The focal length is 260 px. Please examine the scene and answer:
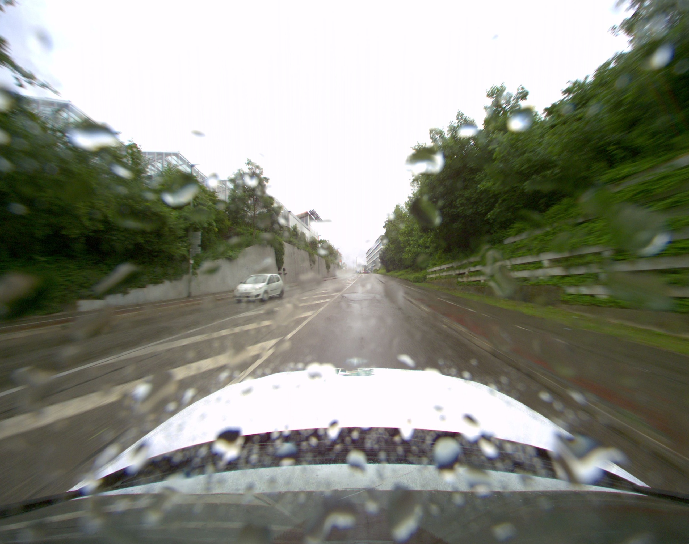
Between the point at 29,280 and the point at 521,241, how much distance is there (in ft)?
61.5

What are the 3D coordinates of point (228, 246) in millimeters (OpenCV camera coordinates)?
(-10145, -1984, 21682)

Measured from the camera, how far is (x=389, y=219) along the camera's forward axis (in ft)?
175

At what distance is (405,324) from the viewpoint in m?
7.31

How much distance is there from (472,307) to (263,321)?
7190 millimetres

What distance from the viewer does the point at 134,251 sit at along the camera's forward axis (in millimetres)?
12886

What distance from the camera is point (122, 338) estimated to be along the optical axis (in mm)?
6128

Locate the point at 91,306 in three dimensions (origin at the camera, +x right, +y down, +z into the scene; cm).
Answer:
(-1053, 144, 1055)

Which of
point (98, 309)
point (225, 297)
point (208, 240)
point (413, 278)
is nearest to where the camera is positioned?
point (98, 309)

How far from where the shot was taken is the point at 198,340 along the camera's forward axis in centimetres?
587

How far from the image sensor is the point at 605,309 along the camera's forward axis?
6615 mm

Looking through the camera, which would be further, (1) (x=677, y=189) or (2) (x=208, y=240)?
(2) (x=208, y=240)

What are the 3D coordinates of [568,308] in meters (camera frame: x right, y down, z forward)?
(6.55, 1.12, 7.68)

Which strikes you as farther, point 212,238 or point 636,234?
point 212,238

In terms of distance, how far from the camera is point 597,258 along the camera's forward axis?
6991 mm

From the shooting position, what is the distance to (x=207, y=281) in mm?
17867

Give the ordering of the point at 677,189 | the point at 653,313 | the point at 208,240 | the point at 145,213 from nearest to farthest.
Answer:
the point at 653,313 < the point at 677,189 < the point at 145,213 < the point at 208,240

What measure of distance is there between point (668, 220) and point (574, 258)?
2.53 metres

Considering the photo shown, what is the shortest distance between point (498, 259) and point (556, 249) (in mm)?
3738

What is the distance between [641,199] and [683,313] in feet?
10.6

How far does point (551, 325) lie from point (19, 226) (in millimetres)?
17362

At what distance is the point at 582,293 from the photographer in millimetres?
7644

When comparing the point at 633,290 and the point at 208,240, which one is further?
the point at 208,240
